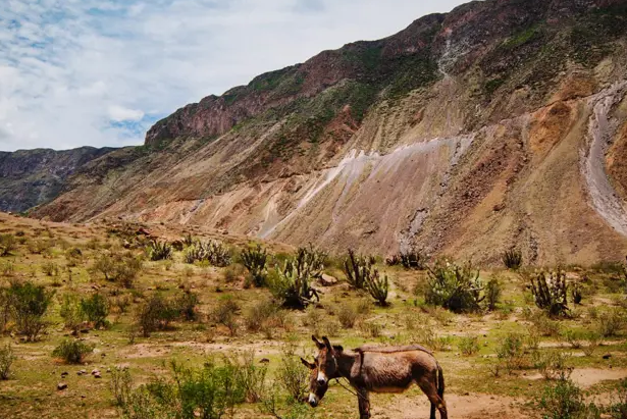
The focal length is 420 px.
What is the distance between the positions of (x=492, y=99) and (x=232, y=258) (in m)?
44.7

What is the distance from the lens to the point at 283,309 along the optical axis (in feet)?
54.6

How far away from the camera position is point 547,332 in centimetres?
1229

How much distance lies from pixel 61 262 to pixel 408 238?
31551 millimetres

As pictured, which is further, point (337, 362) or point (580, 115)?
point (580, 115)

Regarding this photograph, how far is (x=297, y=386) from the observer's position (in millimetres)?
7511

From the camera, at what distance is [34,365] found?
8.90 meters

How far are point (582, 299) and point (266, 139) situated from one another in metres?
67.5

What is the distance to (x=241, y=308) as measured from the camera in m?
16.3

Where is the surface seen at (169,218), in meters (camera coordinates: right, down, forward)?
(-24.32, 1.57, 71.15)

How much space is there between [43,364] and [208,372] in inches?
199

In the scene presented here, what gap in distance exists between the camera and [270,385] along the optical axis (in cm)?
837

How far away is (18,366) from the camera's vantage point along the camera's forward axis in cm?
872

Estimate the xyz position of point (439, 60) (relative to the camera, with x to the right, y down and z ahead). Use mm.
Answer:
(22909, -26957, 77275)

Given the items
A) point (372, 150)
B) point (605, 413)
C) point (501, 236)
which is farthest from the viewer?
point (372, 150)

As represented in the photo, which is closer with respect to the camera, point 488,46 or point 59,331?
point 59,331

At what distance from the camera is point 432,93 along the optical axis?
66.7 m

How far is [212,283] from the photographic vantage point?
2008 cm

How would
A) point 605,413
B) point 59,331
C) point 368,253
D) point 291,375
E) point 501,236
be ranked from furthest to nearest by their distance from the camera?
1. point 368,253
2. point 501,236
3. point 59,331
4. point 291,375
5. point 605,413

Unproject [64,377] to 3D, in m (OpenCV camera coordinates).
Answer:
(-4.96, 3.36, 8.30)

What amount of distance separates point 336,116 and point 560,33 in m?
34.9

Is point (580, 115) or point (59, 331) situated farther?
point (580, 115)

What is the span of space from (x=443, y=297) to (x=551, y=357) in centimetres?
894
